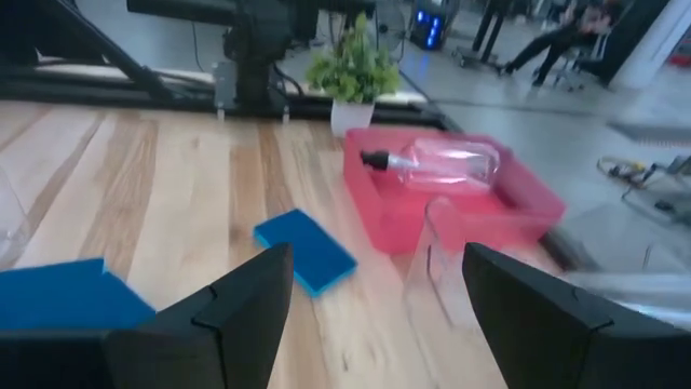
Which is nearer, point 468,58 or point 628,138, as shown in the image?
point 628,138

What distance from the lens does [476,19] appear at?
4.846 metres

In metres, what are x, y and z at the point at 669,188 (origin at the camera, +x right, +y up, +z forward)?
(2.562, 0.064, 2.745)

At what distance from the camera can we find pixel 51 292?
27.9 cm

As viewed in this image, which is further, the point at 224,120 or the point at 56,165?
the point at 224,120

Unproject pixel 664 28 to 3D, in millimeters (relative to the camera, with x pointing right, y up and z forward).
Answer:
(3854, 2035, 4214)

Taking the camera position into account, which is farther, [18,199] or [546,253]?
[546,253]

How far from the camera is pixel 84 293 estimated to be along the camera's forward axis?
279mm

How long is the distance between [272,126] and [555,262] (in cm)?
47.4

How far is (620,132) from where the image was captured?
374.4 cm

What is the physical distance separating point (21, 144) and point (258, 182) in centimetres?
30.0

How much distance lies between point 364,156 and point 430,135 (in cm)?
11.5

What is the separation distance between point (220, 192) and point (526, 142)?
316.7cm

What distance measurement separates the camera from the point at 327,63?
1.785 feet

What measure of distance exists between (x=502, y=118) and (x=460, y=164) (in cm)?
326.1

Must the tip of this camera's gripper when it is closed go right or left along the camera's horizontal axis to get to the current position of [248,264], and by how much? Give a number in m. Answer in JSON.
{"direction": "left", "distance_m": 0.035}

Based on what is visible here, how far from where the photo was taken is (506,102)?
12.587 feet

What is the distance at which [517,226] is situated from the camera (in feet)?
1.404

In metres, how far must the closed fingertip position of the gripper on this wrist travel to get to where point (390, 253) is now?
0.317

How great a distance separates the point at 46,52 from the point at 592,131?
430.0 centimetres

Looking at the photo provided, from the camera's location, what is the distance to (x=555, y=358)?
6.7 centimetres

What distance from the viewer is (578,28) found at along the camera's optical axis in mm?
4212

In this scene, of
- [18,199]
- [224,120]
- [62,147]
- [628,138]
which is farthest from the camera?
[628,138]

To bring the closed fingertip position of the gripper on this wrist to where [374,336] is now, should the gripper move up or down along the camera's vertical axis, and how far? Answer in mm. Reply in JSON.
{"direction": "down", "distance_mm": 115}

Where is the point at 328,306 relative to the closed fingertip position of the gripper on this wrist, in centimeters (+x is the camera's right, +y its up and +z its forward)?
(-2.8, -9.1, 23.9)

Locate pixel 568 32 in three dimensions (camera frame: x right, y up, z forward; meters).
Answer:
(2.709, 1.996, 4.228)

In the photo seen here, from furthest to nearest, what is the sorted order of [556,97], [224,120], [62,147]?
[556,97] > [224,120] > [62,147]
